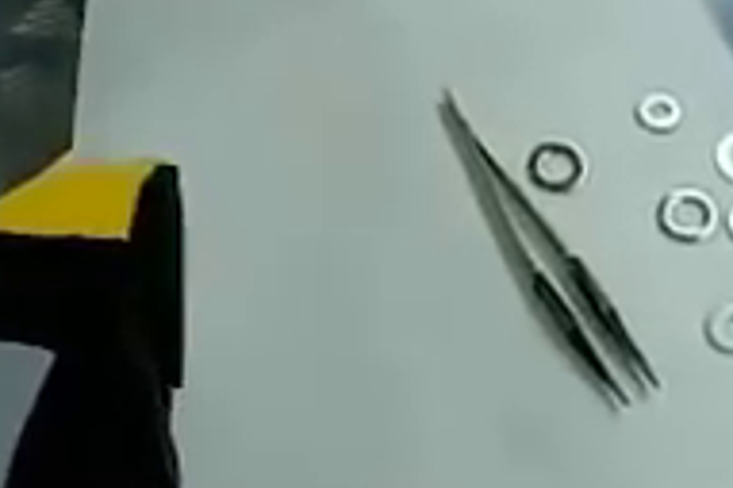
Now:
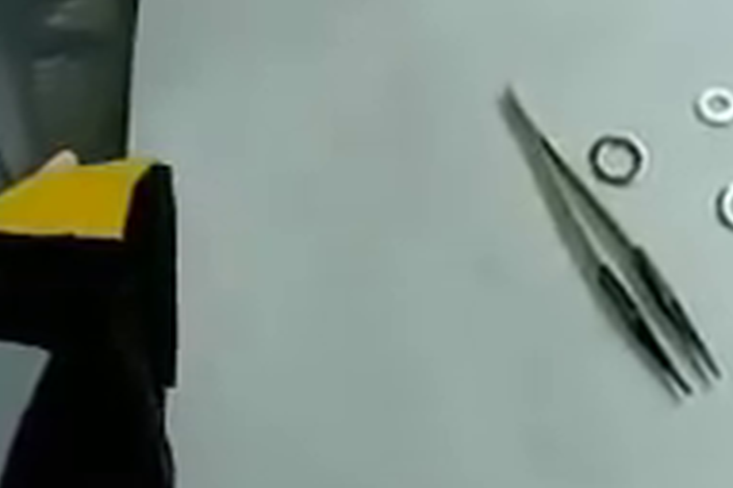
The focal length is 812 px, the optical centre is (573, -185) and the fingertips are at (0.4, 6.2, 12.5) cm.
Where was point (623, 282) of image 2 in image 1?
[559, 291]
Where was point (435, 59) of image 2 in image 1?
[383, 63]
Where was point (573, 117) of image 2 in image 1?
[512, 123]
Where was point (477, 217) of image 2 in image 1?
[422, 223]
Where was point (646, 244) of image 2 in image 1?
[584, 252]
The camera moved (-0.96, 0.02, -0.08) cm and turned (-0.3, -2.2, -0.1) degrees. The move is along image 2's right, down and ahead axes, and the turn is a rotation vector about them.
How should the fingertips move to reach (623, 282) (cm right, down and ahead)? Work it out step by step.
Match in image 1: (559, 291)
Lens distortion: too large to triangulate
Estimated depth ≈ 21.0 cm
Right of the camera ≈ 1.5 cm
Down from the camera ≈ 13.7 cm
From the fingertips = (right, down, depth) − fingertips = (1.5, 13.7, 21.0) − (0.4, 6.2, 12.5) = (1.1, 7.5, 8.5) cm
Between the fingers? no
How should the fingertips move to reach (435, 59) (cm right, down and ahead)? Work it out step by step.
Match in image 1: (383, 63)
Lens distortion: too large to triangulate
Estimated depth ≈ 28.1 cm
Right of the camera ≈ -5.0 cm
Down from the camera ≈ 8.8 cm
From the fingertips = (right, down, depth) − fingertips = (-5.0, 8.8, 28.1) − (0.4, 6.2, 12.5) = (-5.4, 2.6, 15.6) cm
Between the fingers? no
